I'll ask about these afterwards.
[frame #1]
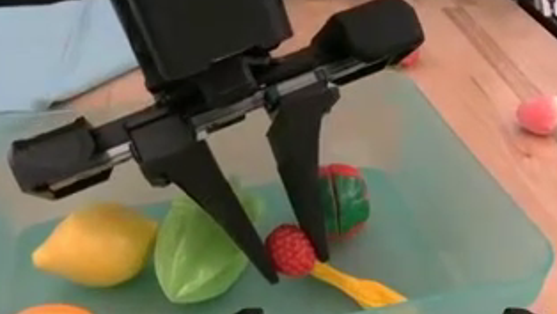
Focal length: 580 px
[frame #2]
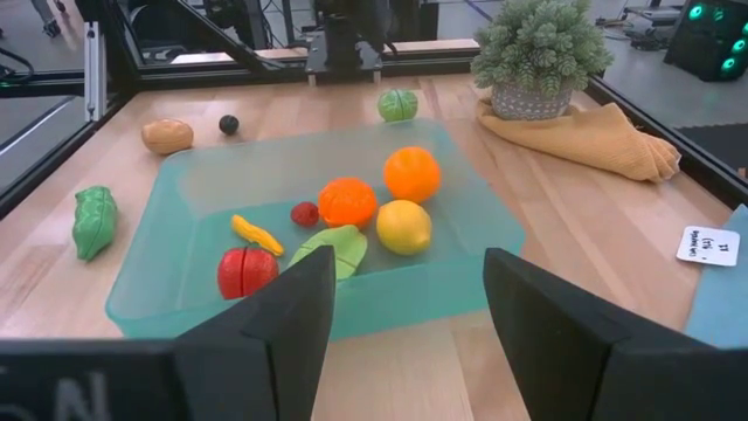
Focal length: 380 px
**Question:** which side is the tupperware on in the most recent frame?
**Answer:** left

